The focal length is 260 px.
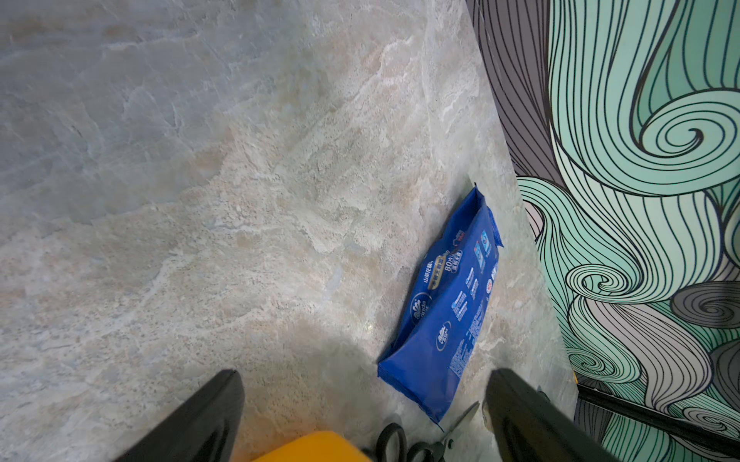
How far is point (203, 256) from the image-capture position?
14.9 cm

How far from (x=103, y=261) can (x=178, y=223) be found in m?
0.03

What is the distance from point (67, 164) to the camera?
0.12 metres

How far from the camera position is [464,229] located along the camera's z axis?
289 millimetres

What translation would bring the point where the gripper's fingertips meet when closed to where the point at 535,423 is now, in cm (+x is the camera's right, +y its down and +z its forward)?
(4.6, -0.3, -2.5)

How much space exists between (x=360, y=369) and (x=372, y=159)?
0.17 m

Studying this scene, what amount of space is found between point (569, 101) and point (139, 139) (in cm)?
48.1

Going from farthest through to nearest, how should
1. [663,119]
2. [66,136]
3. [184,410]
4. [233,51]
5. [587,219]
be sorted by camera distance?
[587,219], [663,119], [233,51], [66,136], [184,410]

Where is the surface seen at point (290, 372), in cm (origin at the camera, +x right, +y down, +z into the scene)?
(-5.3, 9.0, 18.3)

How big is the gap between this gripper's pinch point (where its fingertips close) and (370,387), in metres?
0.16

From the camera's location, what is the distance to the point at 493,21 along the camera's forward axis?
13.66 inches

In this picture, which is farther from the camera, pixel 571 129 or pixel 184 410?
pixel 571 129

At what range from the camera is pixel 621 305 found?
548mm

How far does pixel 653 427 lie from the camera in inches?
27.16

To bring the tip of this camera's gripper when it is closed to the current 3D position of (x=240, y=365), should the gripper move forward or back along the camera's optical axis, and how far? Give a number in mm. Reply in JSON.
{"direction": "forward", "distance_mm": 67}

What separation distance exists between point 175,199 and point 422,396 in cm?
25.2

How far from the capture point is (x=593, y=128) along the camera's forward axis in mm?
370

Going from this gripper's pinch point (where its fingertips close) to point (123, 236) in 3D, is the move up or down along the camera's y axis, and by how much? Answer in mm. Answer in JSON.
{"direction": "up", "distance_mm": 50}

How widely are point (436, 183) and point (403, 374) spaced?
7.39 inches

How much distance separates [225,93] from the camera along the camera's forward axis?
0.15m

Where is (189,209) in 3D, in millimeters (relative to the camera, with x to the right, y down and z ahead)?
(-97, -14, 144)

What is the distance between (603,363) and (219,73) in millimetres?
993

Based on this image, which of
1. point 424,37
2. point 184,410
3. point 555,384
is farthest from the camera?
point 555,384

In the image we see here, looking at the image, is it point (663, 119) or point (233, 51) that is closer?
point (233, 51)

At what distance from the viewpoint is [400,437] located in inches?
9.67

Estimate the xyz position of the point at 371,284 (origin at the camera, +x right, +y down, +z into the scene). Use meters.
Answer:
(0.006, 0.041, 0.232)
